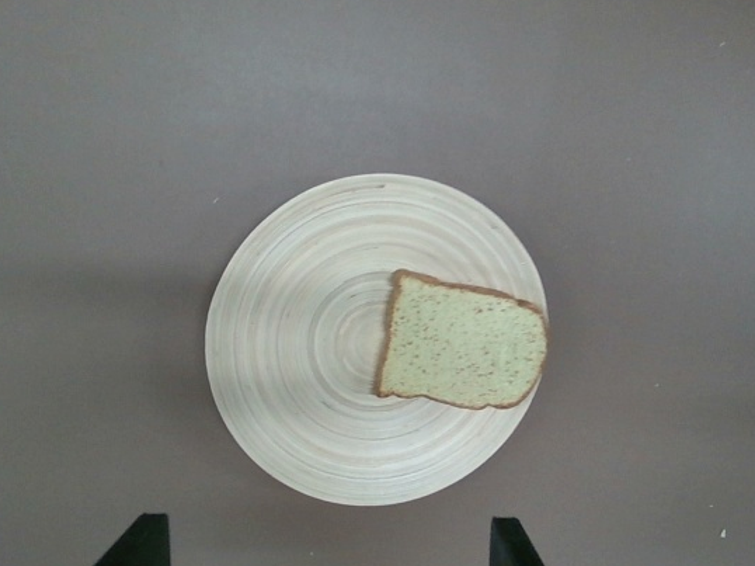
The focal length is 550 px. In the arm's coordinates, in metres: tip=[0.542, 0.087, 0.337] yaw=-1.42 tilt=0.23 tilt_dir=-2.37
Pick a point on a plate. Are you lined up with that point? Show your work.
Plate: at (298, 309)
Going straight down, the gripper lands at: (303, 295)
Gap right in the image ≈ -0.005 m
Gap up in the image ≈ -0.012 m
Image right, in the arm's axes = (cos(yaw), sin(yaw)) = (cos(-1.42), sin(-1.42)) = (0.150, -0.989)
Image up, in the arm's axes = (-sin(yaw), cos(yaw)) = (0.989, 0.150)
Move = gap right × image right + gap up × image up = -0.005 × (0.150, -0.989) + (-0.012) × (0.989, 0.150) = (-0.013, 0.003) m
Target = tip + move = (0.542, 0.087) + (-0.013, 0.003) = (0.529, 0.090) m
Distance to move = √((-0.013)² + 0.003²) = 0.013 m
Lined up (within 0.02 m)? 0.013 < 0.02, so yes
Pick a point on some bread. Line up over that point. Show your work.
Bread: at (463, 344)
Going straight down, the gripper lands at: (303, 295)
Gap right in the image ≈ 0.137 m
Gap up in the image ≈ -0.046 m
Image right, in the arm's axes = (cos(yaw), sin(yaw)) = (cos(-1.42), sin(-1.42)) = (0.150, -0.989)
Image up, in the arm's axes = (-sin(yaw), cos(yaw)) = (0.989, 0.150)
Move = gap right × image right + gap up × image up = 0.137 × (0.150, -0.989) + (-0.046) × (0.989, 0.150) = (-0.025, -0.142) m
Target = tip + move = (0.542, 0.087) + (-0.025, -0.142) = (0.517, -0.055) m
Distance to move = √((-0.025)² + (-0.142)²) = 0.144 m
Lined up already (within 0.02 m)? 0.144 ≥ 0.02, so no
